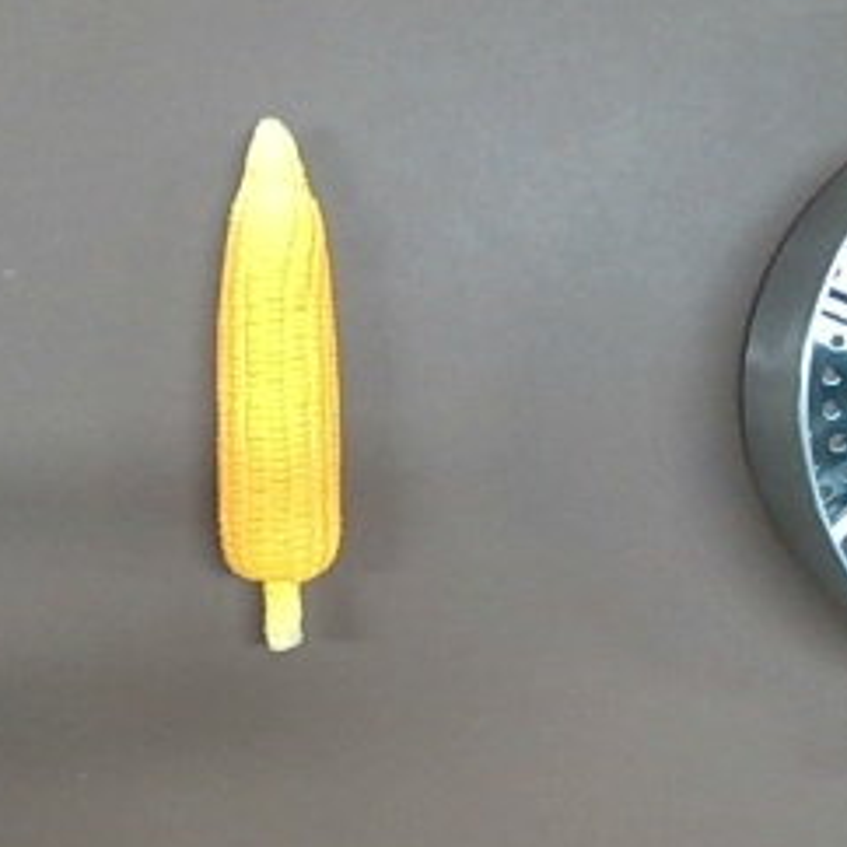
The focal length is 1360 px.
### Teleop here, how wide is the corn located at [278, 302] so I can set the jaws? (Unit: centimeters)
4.7cm

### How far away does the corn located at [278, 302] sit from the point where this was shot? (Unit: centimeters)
52.2cm

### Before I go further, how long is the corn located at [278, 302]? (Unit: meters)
0.210m

